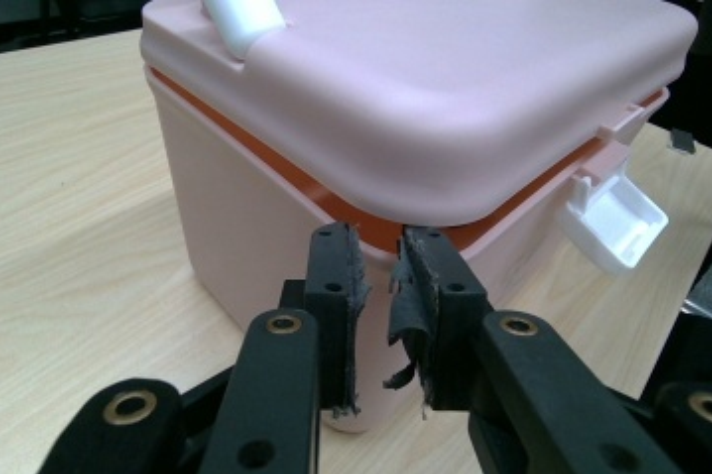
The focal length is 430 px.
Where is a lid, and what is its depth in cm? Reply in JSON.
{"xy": [425, 100], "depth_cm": 9.2}
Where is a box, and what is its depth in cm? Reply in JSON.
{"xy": [381, 114], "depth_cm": 9.2}
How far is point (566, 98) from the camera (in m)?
0.12
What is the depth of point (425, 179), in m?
0.09
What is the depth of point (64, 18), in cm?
110.5
